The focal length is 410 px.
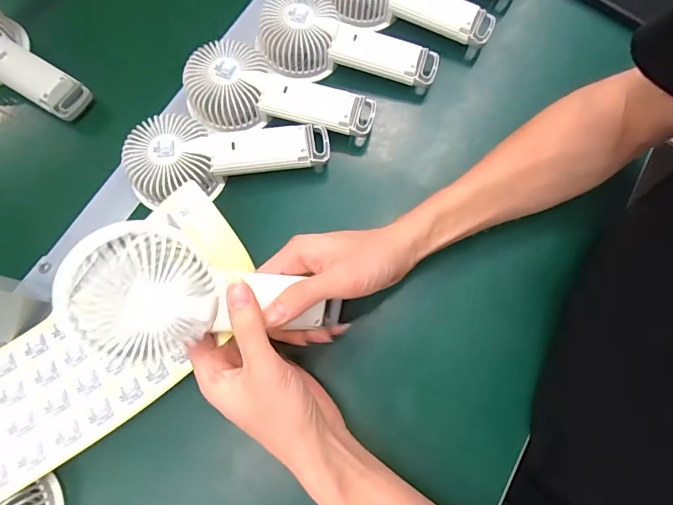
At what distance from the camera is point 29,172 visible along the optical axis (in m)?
0.393

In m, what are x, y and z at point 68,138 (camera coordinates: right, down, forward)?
(-0.267, -0.114, 0.403)

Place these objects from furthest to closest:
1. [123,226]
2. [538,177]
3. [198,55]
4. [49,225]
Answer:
[49,225] → [198,55] → [538,177] → [123,226]

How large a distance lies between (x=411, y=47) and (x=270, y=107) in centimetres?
15.4

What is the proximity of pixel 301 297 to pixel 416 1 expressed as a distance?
326 mm

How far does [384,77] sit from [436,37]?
76 millimetres

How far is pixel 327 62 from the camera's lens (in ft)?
1.313

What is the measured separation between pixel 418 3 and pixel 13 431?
50.4 centimetres

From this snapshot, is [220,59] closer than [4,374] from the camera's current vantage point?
No

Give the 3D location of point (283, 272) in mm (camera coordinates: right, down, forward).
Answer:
(-38, 15, 294)

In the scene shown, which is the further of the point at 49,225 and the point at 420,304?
the point at 49,225

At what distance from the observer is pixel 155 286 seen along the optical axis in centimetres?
23.3

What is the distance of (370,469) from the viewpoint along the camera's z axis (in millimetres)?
276

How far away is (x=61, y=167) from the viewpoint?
0.404 metres

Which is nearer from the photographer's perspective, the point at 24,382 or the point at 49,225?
the point at 24,382

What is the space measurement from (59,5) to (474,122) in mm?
519

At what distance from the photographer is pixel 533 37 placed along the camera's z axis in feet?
1.379

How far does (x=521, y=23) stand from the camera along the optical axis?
1.389 ft

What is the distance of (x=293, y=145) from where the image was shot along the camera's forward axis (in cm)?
36.3

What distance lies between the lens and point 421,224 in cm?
31.1

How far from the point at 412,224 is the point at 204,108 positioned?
8.52 inches

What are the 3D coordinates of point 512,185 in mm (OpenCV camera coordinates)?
(142, -54, 326)

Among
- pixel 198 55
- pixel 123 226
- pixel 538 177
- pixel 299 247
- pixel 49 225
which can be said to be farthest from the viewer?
pixel 49 225
